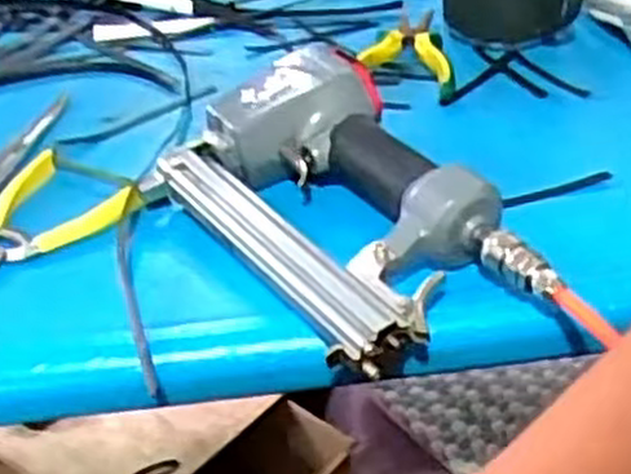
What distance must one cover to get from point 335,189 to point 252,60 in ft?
0.732

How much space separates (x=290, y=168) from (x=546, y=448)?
0.349 metres

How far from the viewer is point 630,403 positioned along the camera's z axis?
304 millimetres

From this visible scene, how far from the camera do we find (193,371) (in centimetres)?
51.4

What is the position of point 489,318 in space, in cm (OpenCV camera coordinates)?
(9.8, 4.6, 52.4)

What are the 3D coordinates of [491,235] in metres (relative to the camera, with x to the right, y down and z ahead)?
(0.097, -0.001, 0.516)

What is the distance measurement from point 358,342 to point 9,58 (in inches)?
19.67

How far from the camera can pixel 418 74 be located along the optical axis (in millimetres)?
772

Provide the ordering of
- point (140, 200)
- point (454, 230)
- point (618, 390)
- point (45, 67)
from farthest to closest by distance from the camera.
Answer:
point (45, 67), point (140, 200), point (454, 230), point (618, 390)

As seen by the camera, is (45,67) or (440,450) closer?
(45,67)

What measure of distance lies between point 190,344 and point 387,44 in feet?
1.171

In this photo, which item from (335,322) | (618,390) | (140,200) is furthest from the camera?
(140,200)

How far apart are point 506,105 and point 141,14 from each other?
0.348m

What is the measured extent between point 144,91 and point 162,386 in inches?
12.81

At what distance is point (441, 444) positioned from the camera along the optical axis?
950 millimetres

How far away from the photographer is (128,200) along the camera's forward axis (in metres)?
0.615

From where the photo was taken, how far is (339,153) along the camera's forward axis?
60.0cm

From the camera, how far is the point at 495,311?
525 millimetres

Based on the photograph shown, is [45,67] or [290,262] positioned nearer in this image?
[290,262]

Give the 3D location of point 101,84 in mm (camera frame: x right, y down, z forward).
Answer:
(-169, -121, 780)

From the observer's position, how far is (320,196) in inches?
24.73

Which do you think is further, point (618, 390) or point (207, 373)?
point (207, 373)

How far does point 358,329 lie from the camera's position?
0.469 meters
